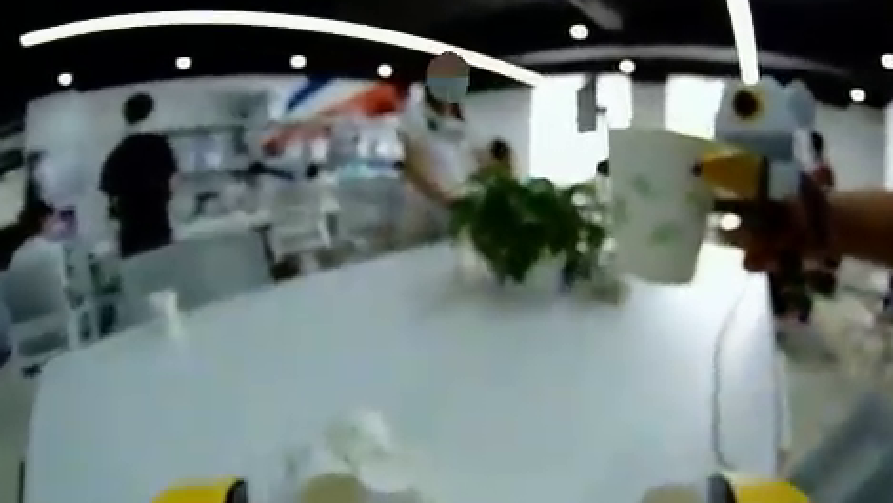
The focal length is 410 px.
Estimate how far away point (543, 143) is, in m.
5.885
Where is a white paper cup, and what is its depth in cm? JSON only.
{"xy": [661, 202], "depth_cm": 18.3}
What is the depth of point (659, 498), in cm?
24.4
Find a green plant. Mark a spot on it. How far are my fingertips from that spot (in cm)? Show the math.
Where the fingertips would meet: at (458, 466), depth ≈ 12.4 cm
Green plant: at (522, 223), depth ≈ 80.8 cm
Ahead = object depth − fingertip depth = 80.8 − 12.4 = 68.4 cm
Right of the fingertips ≈ 11.6 cm
Down from the fingertips ≈ -22.3 cm
Distance = √(ahead² + right² + down²) = √(68.4² + 11.6² + (-22.3)²) = 72.9 cm
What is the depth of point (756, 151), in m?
0.229
